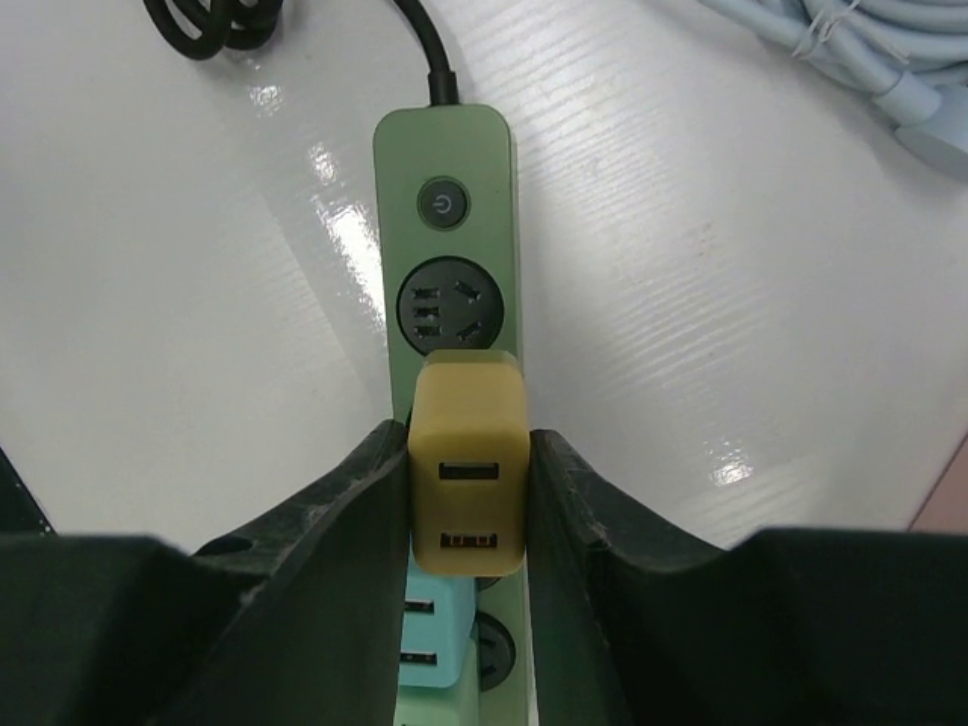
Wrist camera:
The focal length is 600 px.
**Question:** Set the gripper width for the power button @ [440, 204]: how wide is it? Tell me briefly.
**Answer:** My estimate is 1.6 cm.

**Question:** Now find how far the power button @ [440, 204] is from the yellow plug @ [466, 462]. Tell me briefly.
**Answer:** It's about 10.0 cm.

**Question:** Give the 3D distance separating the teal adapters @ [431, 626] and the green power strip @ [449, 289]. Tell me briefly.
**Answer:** approx 10.6 cm

